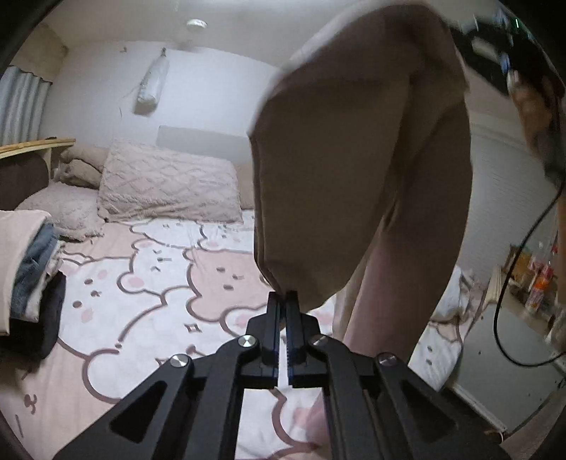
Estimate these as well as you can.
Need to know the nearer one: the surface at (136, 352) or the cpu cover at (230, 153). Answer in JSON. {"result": null}
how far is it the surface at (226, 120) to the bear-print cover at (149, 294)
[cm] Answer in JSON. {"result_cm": 118.5}
